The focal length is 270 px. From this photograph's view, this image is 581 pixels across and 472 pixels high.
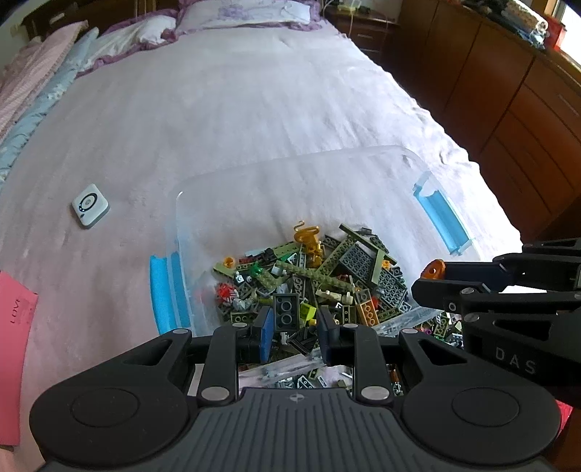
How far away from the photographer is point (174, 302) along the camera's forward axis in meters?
0.219

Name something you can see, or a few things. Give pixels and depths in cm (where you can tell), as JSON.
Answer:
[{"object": "clear plastic bin", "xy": [363, 170]}, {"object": "dark grey two-stud brick", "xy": [286, 313], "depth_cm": 16.0}]

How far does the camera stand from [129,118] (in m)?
0.532

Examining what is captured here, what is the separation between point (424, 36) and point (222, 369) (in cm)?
192.4

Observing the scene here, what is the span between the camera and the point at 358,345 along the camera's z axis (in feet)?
0.284

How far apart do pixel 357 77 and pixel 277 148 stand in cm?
46.4

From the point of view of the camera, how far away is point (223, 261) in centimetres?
35.9

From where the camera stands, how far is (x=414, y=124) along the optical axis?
59.2cm

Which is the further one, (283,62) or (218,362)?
(283,62)

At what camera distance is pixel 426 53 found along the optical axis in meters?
1.216

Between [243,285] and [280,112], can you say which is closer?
[243,285]

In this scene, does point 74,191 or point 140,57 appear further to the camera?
point 140,57

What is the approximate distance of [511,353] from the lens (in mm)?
81

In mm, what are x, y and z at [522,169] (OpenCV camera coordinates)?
(1077, -373, 918)

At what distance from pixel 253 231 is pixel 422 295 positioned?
27.4 centimetres

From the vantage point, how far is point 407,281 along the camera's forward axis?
36.4 centimetres

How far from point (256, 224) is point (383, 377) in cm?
34.6

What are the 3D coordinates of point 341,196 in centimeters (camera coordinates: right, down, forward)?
(7.3, -8.4, 43.7)
